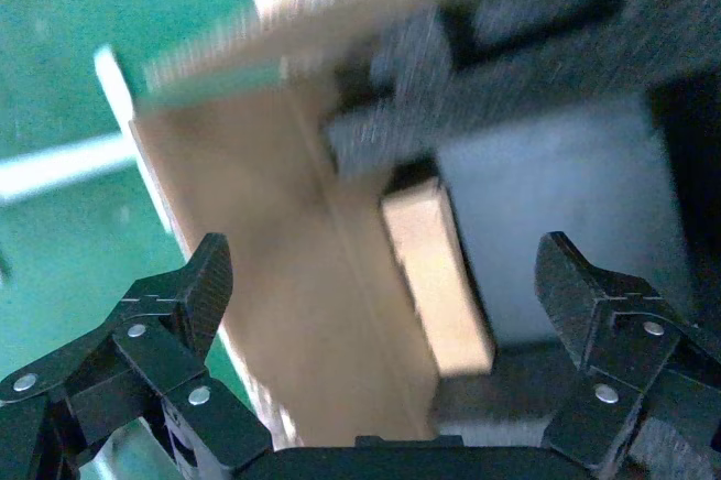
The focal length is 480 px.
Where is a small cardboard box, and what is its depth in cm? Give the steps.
Position in the image: (438, 282)
Edges: (409, 290), (466, 273)
Span in the image = √((466 - 409)² + (290 - 273)²) = 59 px
Actual span ≈ 5.3 cm
Distance = focal length × actual span / span in the image = 480 × 5.3 / 59 = 43.1 cm
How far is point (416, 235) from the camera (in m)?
0.416
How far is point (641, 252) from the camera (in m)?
0.376
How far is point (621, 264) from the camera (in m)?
0.382
